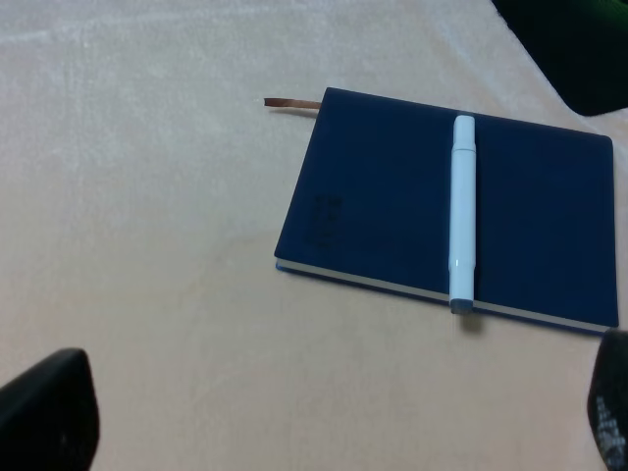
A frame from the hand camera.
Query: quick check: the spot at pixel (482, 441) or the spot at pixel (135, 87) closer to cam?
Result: the spot at pixel (482, 441)
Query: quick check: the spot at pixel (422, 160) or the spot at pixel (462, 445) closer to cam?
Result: the spot at pixel (462, 445)
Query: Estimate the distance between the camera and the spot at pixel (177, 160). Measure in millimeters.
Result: 426 millimetres
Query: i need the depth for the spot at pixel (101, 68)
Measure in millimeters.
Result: 472 millimetres
